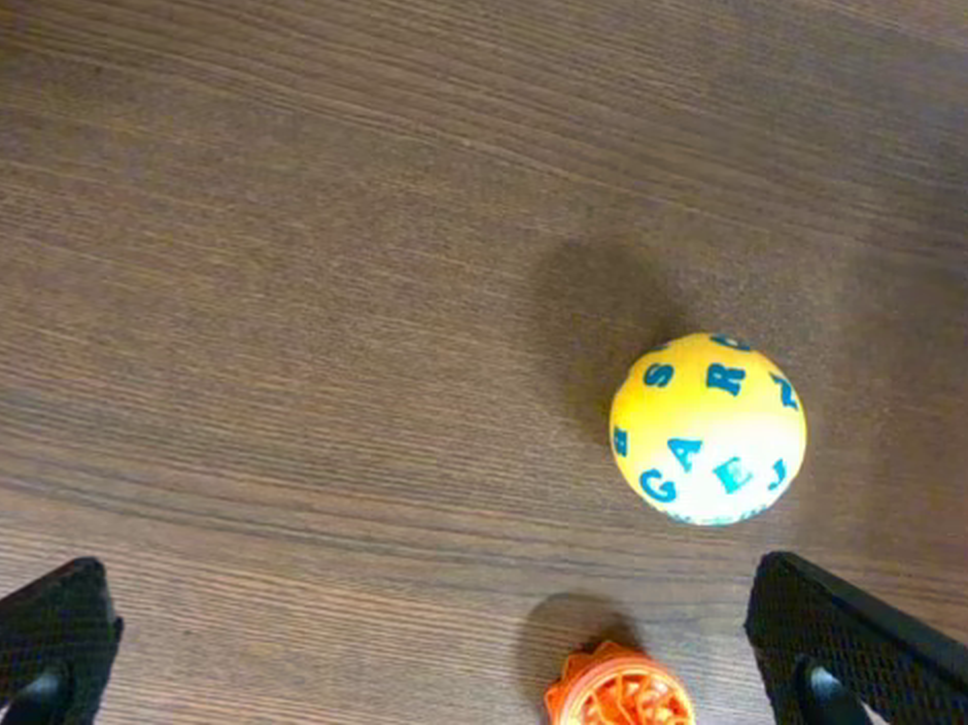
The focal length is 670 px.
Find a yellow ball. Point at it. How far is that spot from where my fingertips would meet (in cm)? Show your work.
Where the fingertips would meet: pixel (433, 593), depth ~ 9.5 cm
Yellow ball: pixel (709, 423), depth ~ 21.1 cm
Forward = object depth - fingertip depth = 21.1 - 9.5 = 11.6 cm
Right of the fingertips ~ 8.6 cm
Down from the fingertips ~ -1.3 cm
Straight-line distance = sqrt(forward**2 + right**2 + down**2) = sqrt(11.6**2 + 8.6**2 + (-1.3)**2) = 14.5 cm
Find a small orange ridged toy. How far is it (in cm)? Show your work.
Location: (616, 691)
Edges: (552, 683), (680, 683)
Size in the image = 680 - 552 = 128 px
True size ~ 4.7 cm
Distance = focal length * true size / size in the image = 670 * 4.7 / 128 = 24.6 cm
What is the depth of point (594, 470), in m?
0.269
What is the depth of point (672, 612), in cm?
27.0
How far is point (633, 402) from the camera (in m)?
0.230
